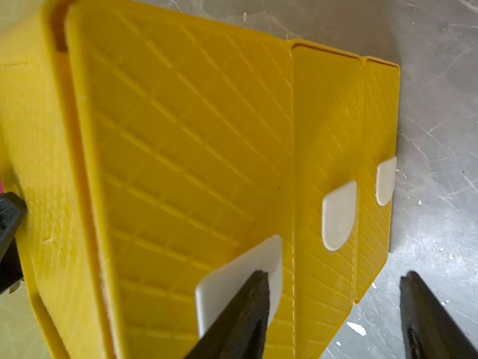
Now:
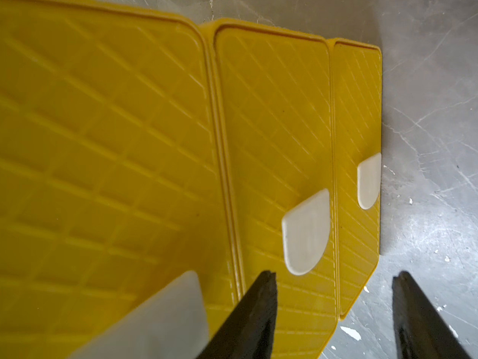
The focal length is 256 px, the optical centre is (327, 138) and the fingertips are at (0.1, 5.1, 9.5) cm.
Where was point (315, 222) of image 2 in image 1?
[345, 207]
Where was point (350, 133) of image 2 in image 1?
[373, 137]
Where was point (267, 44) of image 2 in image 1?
[322, 59]
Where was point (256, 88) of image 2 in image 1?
[310, 92]
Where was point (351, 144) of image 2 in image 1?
[373, 146]
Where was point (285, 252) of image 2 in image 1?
[323, 228]
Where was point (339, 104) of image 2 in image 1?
[366, 112]
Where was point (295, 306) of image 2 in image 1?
[322, 280]
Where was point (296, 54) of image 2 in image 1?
[340, 68]
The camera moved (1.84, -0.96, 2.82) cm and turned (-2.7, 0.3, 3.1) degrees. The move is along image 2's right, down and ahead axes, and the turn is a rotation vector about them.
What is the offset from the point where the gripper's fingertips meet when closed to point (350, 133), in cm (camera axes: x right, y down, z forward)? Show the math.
Match in image 1: (373, 137)
Lens distortion: small
Corrected for the turn = (373, 137) rotated by (2.7, -0.3, -3.1) degrees = (371, 122)
Disparity in x = 371 - 350 = 21 px
Pixels from centre = 371 - 327 = 44 px
Depth = (focal length * move right - pixels from centre * move ahead) / disparity = (256 * 1.84 - 44 * 2.82) / 21 = (471.04 - 124.08) / 21 = 346.96 / 21 = 16.5 cm
Right of the camera = (x - centre x) * depth / focal length = (350 - 327) * 16.5 / 256 = 1.5 cm
Down from the camera = (y - centre y) * depth / focal length = (133 - 138) * 16.5 / 256 = -0.3 cm
Offset = (right, down, depth) - fingertips = (1.5, -0.3, 16.5) - (0.1, 5.1, 9.5) = (1.4, -5.4, 7.0) cm
Between the fingers? no
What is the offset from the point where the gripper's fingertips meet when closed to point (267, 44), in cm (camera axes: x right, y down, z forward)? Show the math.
Match in image 1: (322, 59)
Lens distortion: small
Corrected for the turn = (322, 59) rotated by (2.7, -0.3, -3.1) degrees = (316, 46)
Disparity in x = 316 - 267 = 49 px
Pixels from centre = 316 - 327 = -11 px
Depth = (focal length * move right - pixels from centre * move ahead) / disparity = (256 * 1.84 - (-11) * 2.82) / 49 = (471.04 - (-31.02)) / 49 = 502.06 / 49 = 10.2 cm
Right of the camera ~ -2.4 cm
Down from the camera ~ -3.5 cm
Offset = (right, down, depth) - fingertips = (-2.4, -3.5, 10.2) - (0.1, 5.1, 9.5) = (-2.5, -8.6, 0.7) cm
Between the fingers? no
